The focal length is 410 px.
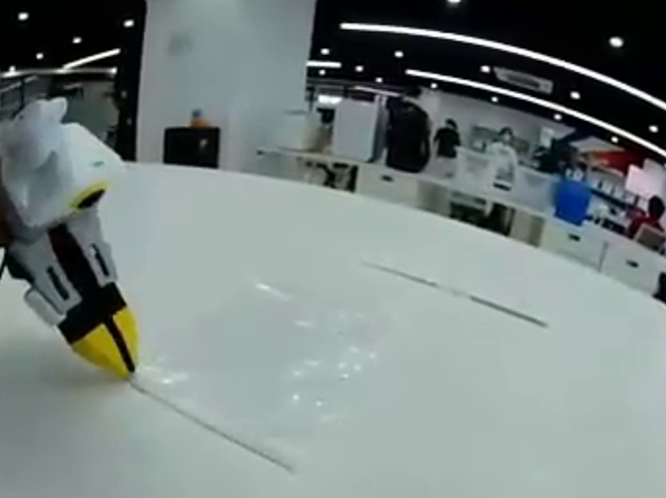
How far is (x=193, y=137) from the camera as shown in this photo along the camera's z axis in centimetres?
231.3

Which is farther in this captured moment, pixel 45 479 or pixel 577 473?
pixel 577 473

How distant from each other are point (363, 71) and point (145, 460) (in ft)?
16.688

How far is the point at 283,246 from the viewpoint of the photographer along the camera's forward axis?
65.2 cm

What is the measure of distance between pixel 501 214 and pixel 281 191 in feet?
12.004

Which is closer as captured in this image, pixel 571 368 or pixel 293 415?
pixel 293 415

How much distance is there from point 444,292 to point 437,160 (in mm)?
1960

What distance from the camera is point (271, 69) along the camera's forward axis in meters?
2.553

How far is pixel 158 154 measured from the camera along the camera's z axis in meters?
2.367

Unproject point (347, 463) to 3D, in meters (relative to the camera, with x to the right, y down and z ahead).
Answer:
(0.012, 0.134, 0.234)

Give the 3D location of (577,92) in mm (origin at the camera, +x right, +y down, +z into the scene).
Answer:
(3100, -2161, 4344)

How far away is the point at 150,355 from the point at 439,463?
24.2 cm

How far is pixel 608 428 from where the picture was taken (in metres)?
0.314

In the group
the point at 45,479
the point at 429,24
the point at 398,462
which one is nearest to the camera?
the point at 45,479

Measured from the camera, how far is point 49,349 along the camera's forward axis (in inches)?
11.26

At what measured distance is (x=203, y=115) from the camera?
2.378 metres

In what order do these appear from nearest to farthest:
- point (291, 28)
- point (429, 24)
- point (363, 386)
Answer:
1. point (363, 386)
2. point (291, 28)
3. point (429, 24)

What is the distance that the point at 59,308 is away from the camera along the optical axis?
0.769 feet

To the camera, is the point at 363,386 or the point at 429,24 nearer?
the point at 363,386

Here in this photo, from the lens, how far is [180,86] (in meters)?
2.293

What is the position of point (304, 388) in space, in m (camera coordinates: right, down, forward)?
(-0.021, 0.108, 0.306)

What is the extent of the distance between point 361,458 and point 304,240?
1.590ft

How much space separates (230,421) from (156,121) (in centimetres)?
247.6
